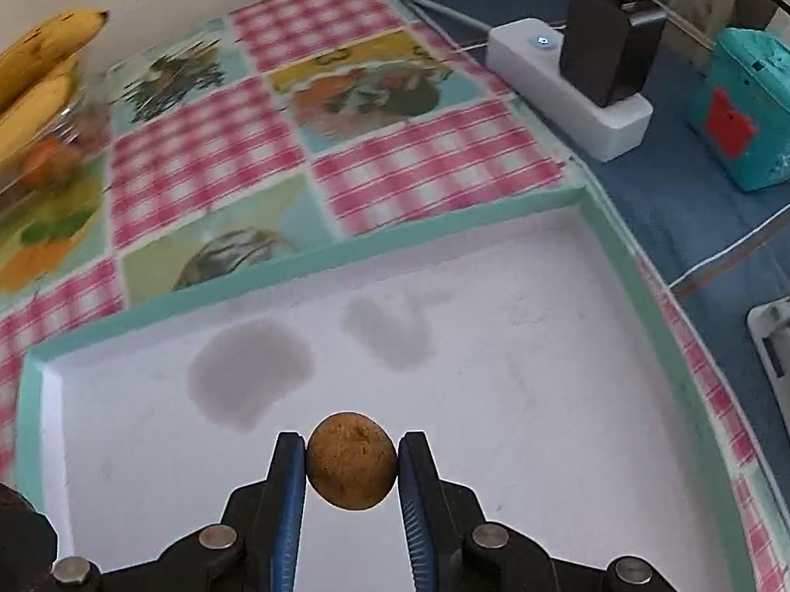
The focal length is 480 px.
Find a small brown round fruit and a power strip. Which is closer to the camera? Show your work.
Small brown round fruit: at (350, 458), depth: about 11.5 cm
Power strip: at (523, 51), depth: about 25.3 cm
Comparison: 11.5 < 25.3
Answer: small brown round fruit
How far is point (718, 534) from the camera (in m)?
0.140
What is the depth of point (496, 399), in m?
0.195
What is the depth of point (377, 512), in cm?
18.3
